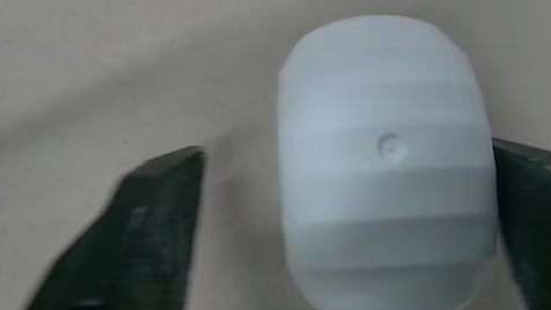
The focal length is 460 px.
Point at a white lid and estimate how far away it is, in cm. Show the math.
Location: (387, 171)
Edge pixels: (279, 177), (495, 166)
Span in pixels = √((495 - 279)² + (177 - 166)²) = 216 px
Physical span ≈ 4.0 cm
Depth = focal length × physical span / span in pixels = 460 × 4.0 / 216 = 8.5 cm
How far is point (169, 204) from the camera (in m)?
0.078
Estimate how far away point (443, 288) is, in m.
0.078
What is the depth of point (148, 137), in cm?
10.6
